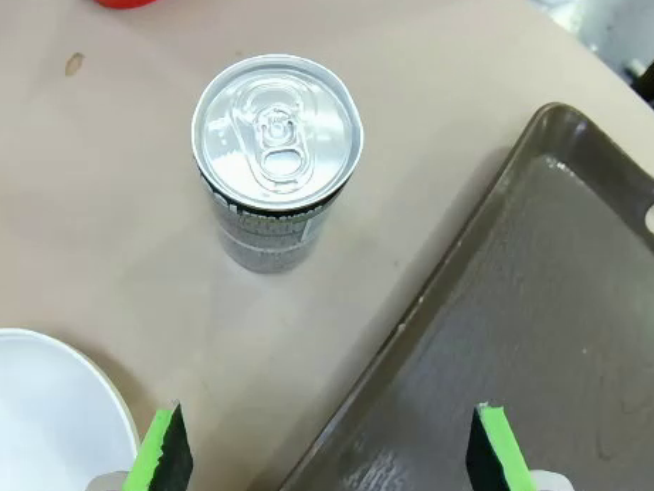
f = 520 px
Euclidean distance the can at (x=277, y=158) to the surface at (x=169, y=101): 14.9 cm
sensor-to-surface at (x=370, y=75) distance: 28.4 cm
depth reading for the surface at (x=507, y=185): 27.3 cm
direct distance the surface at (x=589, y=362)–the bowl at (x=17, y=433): 31.0 cm
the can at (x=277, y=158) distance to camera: 14.7 cm
